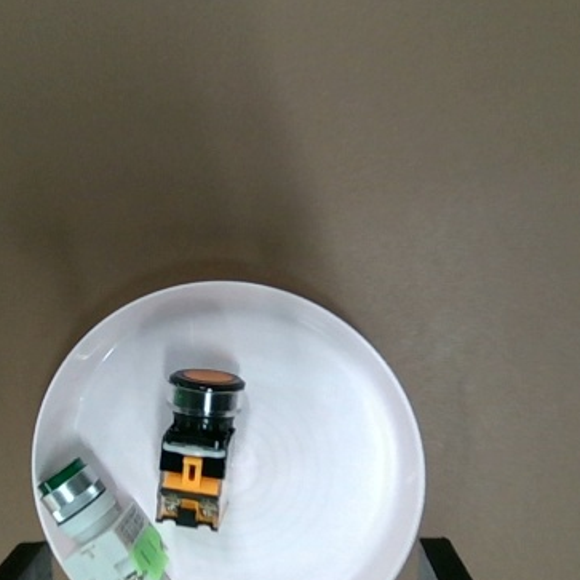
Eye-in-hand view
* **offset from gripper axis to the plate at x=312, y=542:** right: 1.2 inches, down: 2.4 inches
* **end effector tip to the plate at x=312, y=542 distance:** 5.8 inches
